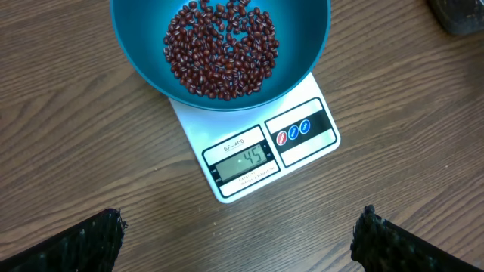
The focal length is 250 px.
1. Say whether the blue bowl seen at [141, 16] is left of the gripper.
Yes
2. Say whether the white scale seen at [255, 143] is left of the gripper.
No
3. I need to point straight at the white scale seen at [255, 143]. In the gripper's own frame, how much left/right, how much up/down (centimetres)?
right: 1.4, then down: 4.8
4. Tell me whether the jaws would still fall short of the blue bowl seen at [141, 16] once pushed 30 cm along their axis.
No
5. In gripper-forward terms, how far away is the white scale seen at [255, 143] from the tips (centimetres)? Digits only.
16.0
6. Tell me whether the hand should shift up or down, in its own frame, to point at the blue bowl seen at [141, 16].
up
